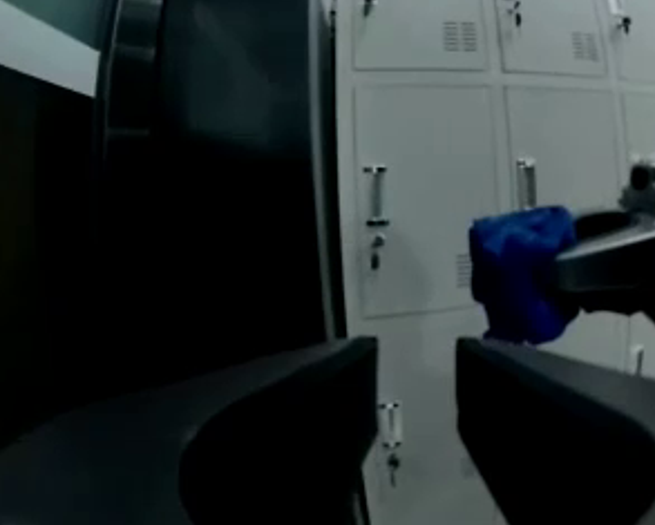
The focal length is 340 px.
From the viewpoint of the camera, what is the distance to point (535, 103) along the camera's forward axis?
1.651ft

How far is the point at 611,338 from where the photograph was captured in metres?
0.56

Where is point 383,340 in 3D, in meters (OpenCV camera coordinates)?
(0.099, 0.146, 0.625)

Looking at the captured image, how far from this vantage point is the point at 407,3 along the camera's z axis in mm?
506

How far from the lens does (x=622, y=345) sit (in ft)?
1.84

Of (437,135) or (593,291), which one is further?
(437,135)

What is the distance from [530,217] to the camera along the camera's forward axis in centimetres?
18.5

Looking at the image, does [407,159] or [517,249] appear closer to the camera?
[517,249]

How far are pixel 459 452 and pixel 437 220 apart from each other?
0.49m

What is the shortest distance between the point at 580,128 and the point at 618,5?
1.132 ft

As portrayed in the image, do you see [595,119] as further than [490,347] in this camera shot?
Yes

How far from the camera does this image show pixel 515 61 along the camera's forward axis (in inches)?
19.46

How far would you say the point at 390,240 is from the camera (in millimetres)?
589

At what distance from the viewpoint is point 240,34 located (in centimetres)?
38.3

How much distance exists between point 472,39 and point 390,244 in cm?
42.6

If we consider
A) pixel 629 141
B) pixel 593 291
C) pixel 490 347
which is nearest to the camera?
pixel 490 347

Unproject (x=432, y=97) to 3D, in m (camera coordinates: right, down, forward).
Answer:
(0.181, -0.296, 0.533)

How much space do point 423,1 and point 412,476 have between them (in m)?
0.98

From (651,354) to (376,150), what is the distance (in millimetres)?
772

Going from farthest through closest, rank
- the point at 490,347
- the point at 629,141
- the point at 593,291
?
the point at 629,141 → the point at 593,291 → the point at 490,347

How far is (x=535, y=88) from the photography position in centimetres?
49.7

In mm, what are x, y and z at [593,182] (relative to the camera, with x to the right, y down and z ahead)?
(513, -140, 511)

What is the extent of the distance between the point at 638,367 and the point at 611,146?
0.51 m
